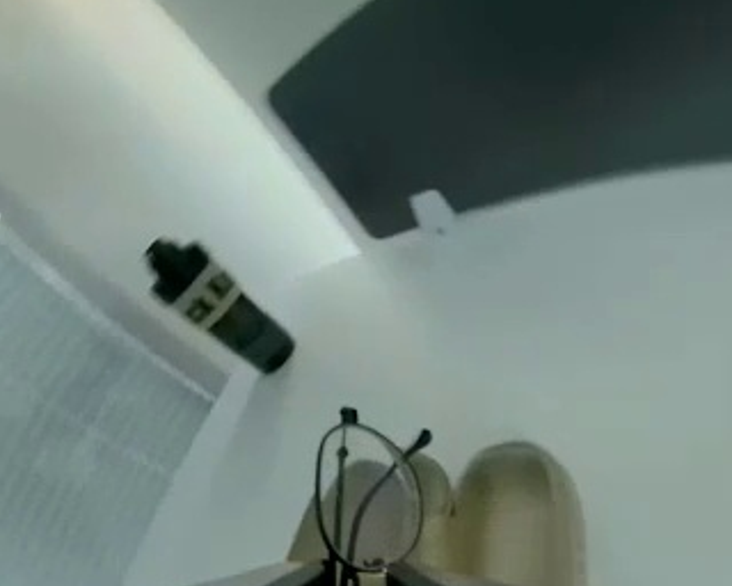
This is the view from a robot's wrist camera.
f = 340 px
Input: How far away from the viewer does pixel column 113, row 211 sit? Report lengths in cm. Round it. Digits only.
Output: 49
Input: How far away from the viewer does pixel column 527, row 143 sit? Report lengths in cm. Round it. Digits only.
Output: 33
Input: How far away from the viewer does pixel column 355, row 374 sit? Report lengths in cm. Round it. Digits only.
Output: 34
